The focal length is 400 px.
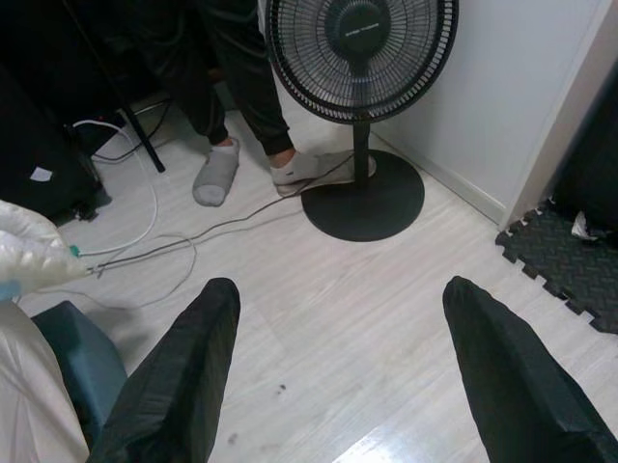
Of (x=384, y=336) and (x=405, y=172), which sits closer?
(x=384, y=336)

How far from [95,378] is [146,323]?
269 mm

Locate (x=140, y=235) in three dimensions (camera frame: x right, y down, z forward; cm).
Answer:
(-45.9, 1.8, 105.6)

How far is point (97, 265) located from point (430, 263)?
829 millimetres

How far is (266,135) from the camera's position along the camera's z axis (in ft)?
3.246

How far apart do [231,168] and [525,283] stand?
0.801 meters

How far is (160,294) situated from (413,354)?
23.23 inches

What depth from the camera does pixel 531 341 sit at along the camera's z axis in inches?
2.95

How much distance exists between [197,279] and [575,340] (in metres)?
0.816

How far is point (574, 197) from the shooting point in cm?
87.2

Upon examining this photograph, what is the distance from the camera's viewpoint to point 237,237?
3.340 ft

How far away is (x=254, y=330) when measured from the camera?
0.855m

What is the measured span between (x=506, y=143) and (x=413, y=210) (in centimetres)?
26.5

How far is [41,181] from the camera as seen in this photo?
97.1 cm

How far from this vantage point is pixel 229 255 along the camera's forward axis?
0.986m

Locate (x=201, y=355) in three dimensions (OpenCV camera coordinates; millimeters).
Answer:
(-20, 23, 73)

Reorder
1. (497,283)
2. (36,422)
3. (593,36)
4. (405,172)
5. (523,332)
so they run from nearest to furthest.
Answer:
1. (523,332)
2. (36,422)
3. (593,36)
4. (497,283)
5. (405,172)

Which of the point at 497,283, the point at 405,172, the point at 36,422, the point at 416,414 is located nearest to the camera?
the point at 36,422

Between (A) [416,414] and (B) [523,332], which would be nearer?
(B) [523,332]

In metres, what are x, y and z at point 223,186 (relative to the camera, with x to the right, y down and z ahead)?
(-0.245, -0.118, 1.095)

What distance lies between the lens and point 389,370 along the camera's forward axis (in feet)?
2.522

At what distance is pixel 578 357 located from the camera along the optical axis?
74.2cm

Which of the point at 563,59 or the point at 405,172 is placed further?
the point at 405,172
